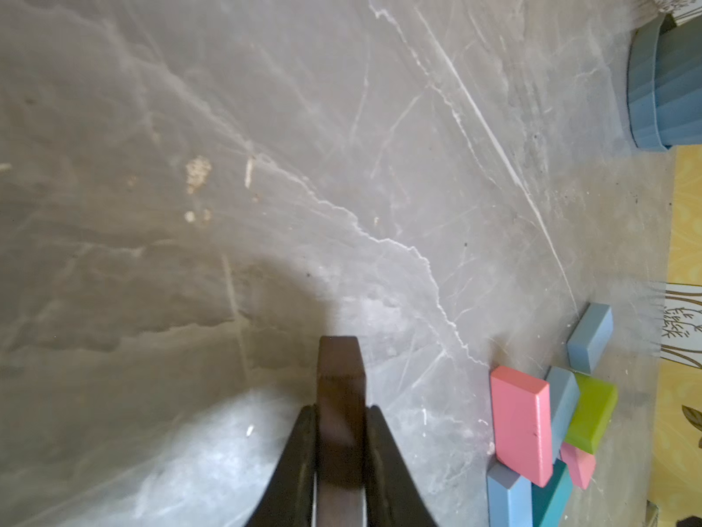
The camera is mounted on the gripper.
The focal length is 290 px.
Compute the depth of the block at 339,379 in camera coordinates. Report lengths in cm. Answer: 8.3
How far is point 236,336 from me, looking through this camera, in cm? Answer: 9.9
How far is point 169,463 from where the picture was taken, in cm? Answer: 8.9
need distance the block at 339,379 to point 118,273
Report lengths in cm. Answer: 6.7
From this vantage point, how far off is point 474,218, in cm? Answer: 17.7
